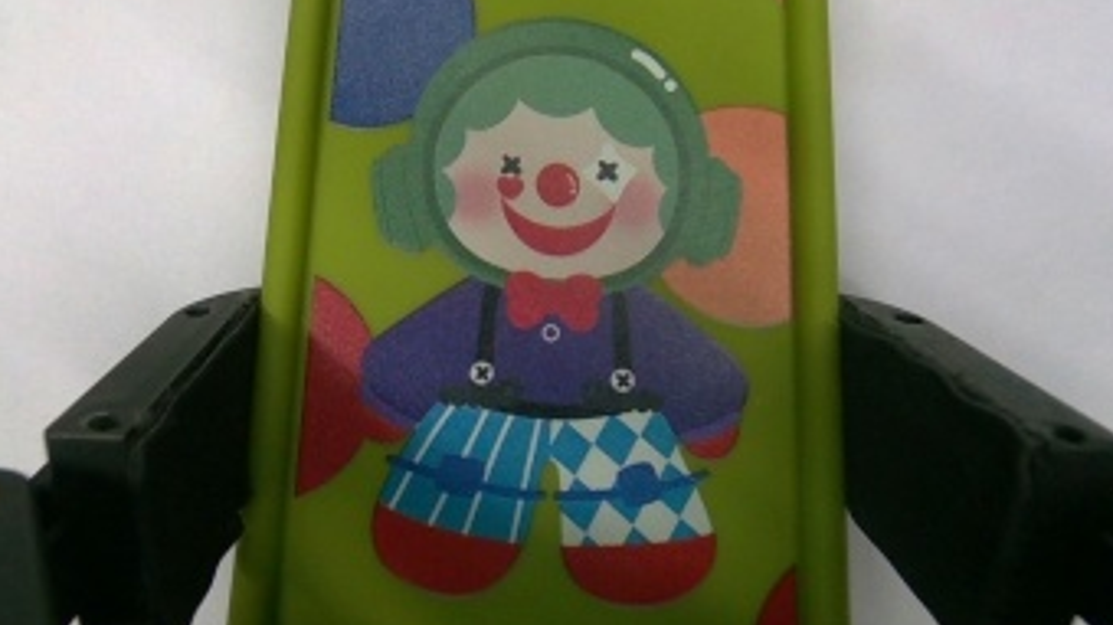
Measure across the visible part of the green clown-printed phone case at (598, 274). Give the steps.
Real size ~ 6.5 cm
Opposite edges: (266, 274), (833, 274)
Apparent size = 833 - 266 = 567 px
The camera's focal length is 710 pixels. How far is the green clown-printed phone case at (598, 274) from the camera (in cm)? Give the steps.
Distance from the camera = focal length * real size / apparent size = 710 * 6.5 / 567 = 8.1 cm
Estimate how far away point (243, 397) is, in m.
0.080
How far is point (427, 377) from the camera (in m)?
0.081
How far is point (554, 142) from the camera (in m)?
0.085
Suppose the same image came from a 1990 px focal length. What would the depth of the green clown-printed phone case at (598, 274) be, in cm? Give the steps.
Distance from the camera = focal length * real size / apparent size = 1990 * 6.5 / 567 = 22.8 cm
